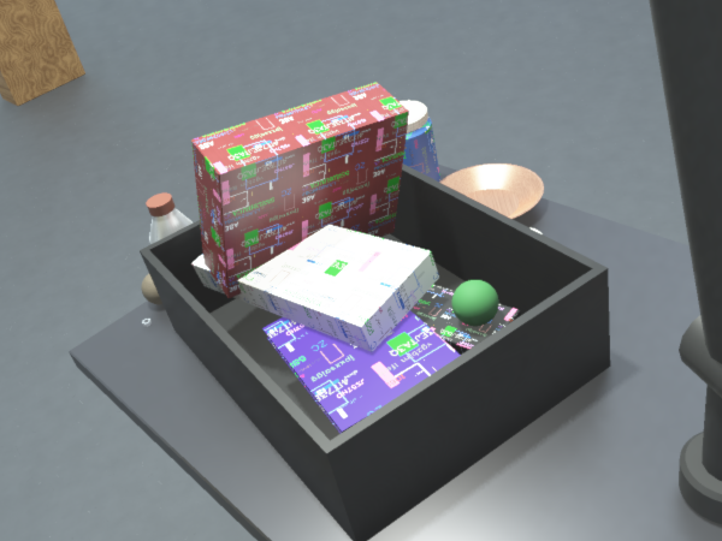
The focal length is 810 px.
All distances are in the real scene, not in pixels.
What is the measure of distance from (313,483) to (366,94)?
0.386 metres

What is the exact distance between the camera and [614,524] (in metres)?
0.651

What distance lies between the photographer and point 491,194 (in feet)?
3.487

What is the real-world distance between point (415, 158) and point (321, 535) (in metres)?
0.512

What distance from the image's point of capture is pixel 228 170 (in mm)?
725

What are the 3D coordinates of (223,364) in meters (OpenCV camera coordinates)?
(-0.137, 0.094, 0.801)

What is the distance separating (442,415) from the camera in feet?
2.198

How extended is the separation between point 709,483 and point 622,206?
4.949 feet

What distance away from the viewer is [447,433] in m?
0.684

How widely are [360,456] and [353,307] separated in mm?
153

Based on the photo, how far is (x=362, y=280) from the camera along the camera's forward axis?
0.762 meters

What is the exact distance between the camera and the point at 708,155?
44.1cm

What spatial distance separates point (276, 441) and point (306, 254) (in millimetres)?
190

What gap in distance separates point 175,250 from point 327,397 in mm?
310

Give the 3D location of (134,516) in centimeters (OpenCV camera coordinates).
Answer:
(-43.9, 47.6, 155.4)

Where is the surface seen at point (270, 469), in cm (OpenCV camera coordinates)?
(-8.6, 18.9, 76.6)

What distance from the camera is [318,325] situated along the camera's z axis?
30.35 inches

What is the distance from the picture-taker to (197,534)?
4.889ft
